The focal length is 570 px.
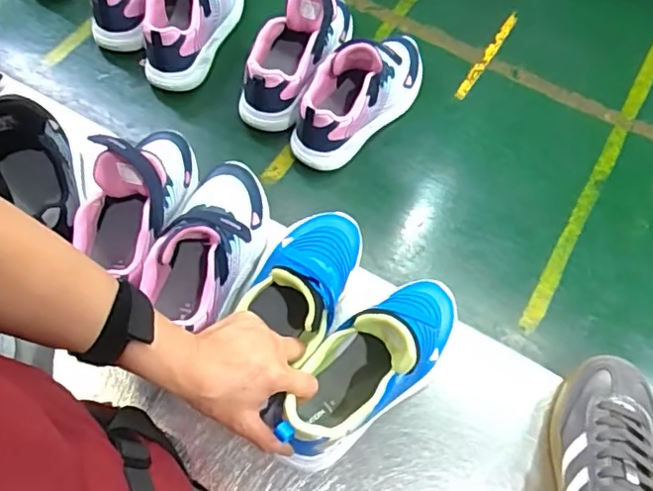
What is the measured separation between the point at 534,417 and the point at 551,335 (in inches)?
4.24

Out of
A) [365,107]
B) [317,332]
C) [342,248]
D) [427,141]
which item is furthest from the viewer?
[427,141]

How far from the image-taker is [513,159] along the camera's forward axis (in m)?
0.726

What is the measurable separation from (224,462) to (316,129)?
37.0 centimetres

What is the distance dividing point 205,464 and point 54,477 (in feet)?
0.847

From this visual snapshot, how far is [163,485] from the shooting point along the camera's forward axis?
1.466ft

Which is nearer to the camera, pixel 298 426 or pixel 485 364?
pixel 298 426

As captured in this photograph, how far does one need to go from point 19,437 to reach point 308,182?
499 millimetres

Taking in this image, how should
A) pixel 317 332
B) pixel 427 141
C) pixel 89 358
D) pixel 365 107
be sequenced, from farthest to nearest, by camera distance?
pixel 427 141
pixel 365 107
pixel 317 332
pixel 89 358

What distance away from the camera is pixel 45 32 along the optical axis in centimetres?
81.6

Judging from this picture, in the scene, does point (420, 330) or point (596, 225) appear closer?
point (420, 330)

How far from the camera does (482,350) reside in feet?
1.926

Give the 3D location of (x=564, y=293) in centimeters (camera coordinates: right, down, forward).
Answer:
(27.5, 5.5, 65.3)

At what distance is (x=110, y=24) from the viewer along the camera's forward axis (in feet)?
2.470

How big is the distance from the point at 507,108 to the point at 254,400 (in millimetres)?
535

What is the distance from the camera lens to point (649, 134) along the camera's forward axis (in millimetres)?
753

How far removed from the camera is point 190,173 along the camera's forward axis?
0.636 meters

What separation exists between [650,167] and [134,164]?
2.064ft

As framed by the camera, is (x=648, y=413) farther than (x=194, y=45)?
No

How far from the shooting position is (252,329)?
482 millimetres

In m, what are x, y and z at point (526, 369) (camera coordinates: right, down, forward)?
(0.205, 0.127, 0.580)

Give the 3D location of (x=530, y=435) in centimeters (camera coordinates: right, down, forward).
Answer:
(19.9, 18.4, 55.0)

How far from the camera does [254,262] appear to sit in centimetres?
59.2
